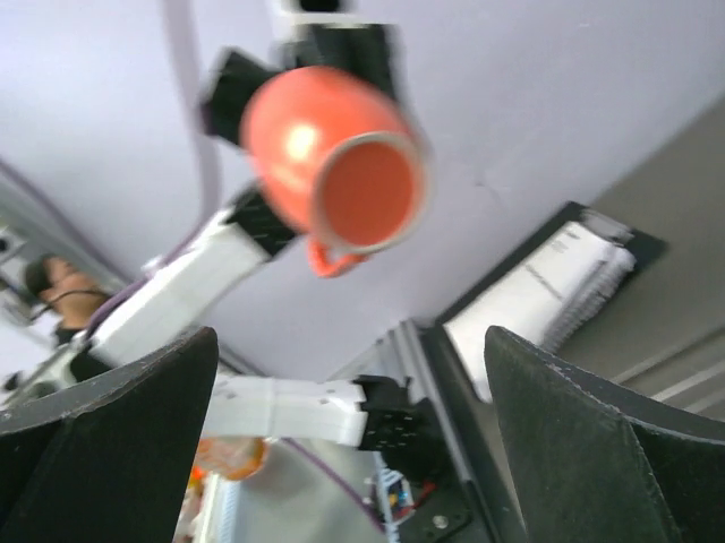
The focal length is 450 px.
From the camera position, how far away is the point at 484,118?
27.41 inches

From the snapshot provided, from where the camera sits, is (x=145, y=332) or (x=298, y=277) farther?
(x=298, y=277)

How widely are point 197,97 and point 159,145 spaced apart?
93mm

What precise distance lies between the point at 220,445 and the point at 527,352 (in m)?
0.831

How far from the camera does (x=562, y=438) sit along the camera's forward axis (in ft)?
0.306

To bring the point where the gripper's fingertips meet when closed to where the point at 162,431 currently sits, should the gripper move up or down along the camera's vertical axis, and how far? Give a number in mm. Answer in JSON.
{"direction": "down", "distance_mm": 17}

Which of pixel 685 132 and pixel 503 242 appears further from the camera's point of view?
pixel 503 242

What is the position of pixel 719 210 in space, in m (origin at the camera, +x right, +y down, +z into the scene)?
(0.423, -0.076, 0.518)

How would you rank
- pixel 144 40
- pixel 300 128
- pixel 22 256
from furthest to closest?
1. pixel 22 256
2. pixel 144 40
3. pixel 300 128

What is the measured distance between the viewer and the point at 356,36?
0.285 metres

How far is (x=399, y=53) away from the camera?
2.103 feet

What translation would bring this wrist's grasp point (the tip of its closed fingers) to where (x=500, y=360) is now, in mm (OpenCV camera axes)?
(45, 6, -15)

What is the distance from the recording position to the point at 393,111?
201mm

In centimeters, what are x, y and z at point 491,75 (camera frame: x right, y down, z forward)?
(19.5, -30.3, 66.6)

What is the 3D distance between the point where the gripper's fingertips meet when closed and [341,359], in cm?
75.1

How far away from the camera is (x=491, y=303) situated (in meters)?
0.697

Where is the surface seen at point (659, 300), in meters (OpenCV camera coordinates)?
(0.340, 0.029, 0.501)

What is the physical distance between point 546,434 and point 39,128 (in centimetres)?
77.5

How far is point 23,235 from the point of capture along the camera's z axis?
0.672 metres

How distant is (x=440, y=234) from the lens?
0.782 m

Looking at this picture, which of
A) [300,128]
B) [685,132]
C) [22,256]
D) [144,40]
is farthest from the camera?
[22,256]

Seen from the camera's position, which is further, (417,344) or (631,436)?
(417,344)

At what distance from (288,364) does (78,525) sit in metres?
0.819

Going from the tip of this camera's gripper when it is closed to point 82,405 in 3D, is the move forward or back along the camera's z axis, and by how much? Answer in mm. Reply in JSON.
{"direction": "back", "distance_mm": 68}

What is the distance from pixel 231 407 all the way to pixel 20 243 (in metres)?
0.479

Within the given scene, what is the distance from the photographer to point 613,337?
1.683 feet

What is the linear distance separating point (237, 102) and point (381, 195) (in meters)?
0.207
